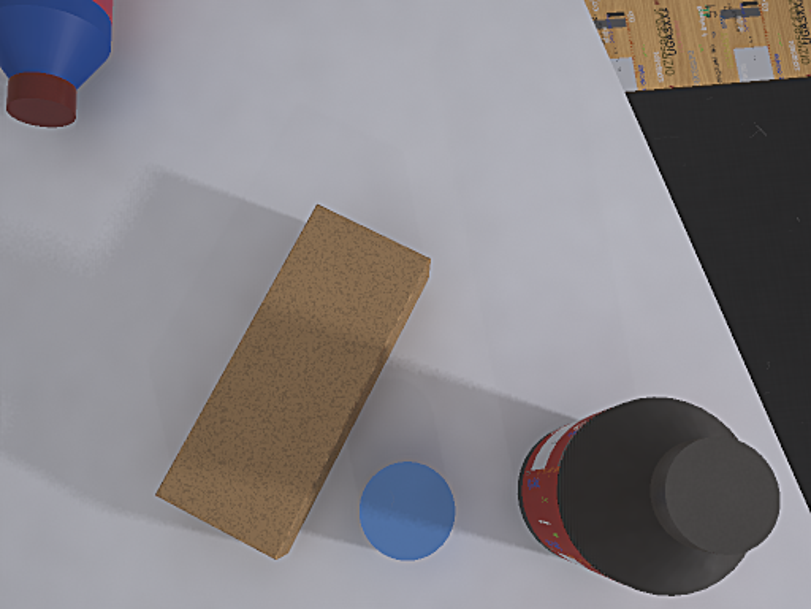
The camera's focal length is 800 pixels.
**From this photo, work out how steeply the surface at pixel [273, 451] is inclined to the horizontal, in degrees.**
Around 0 deg.

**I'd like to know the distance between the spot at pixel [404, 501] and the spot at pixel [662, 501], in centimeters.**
Around 15 cm.

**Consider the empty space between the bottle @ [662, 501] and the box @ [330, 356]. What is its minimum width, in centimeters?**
Around 8 cm.

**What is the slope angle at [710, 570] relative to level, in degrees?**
Around 61 deg.

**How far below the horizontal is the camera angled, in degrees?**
Around 77 deg.

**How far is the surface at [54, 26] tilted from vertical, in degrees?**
Around 45 deg.

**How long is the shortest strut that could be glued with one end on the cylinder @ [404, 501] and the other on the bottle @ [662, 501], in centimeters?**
Around 3 cm.

